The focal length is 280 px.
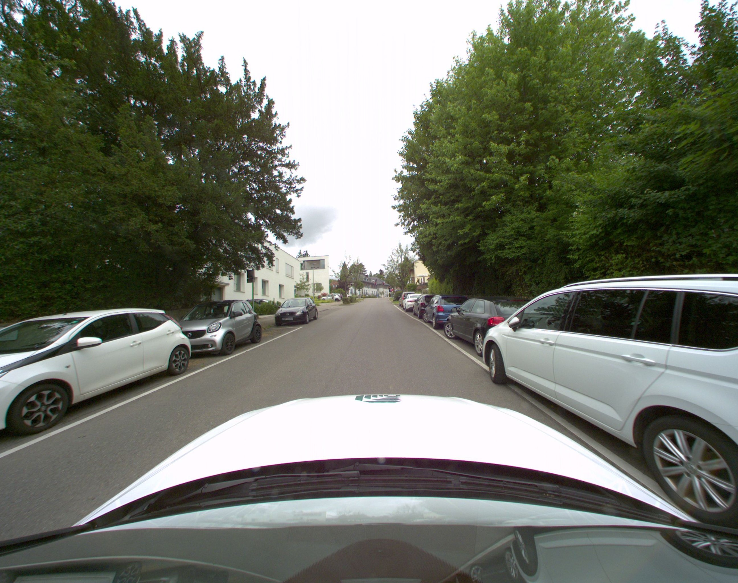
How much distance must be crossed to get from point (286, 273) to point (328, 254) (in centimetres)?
3019

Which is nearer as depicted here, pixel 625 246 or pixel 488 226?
pixel 625 246

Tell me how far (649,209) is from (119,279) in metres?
14.6

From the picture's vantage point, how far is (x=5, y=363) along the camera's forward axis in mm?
3240

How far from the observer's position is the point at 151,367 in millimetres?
5080

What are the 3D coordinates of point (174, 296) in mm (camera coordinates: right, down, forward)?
(-8681, 267, 12023)

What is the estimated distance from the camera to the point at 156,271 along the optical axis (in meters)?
11.4

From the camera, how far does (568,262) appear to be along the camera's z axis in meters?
9.09

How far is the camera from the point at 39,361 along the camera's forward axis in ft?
11.4

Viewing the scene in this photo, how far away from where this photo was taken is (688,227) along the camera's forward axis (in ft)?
16.5

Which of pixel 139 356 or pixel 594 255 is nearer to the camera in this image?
pixel 139 356

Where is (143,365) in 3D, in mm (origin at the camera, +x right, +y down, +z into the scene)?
(-4120, 1324, 4933)

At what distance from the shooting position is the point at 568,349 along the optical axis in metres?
2.95

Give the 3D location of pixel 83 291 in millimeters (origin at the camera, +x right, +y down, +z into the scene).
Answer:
(-8573, 45, 8143)

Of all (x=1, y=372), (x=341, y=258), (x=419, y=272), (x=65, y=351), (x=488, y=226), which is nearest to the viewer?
(x=1, y=372)

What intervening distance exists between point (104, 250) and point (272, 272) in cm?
2670

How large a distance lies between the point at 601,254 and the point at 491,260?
496cm

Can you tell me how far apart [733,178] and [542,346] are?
4.57 meters

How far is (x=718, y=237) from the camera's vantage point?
4.63 meters

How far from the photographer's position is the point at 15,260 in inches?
259

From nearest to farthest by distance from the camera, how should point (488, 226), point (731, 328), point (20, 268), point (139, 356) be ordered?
point (731, 328)
point (139, 356)
point (20, 268)
point (488, 226)

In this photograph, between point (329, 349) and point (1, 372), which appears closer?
point (1, 372)

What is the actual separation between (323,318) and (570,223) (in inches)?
527
